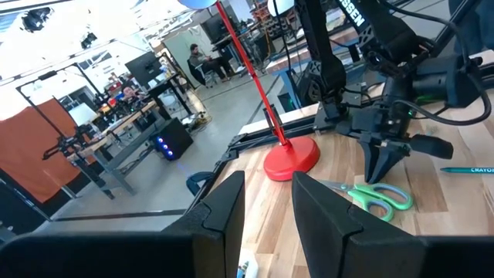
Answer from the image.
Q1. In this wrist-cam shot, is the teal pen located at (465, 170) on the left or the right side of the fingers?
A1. Right

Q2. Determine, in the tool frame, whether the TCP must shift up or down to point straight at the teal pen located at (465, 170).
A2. Down

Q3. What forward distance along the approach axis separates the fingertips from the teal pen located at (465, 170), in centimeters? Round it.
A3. 26 cm

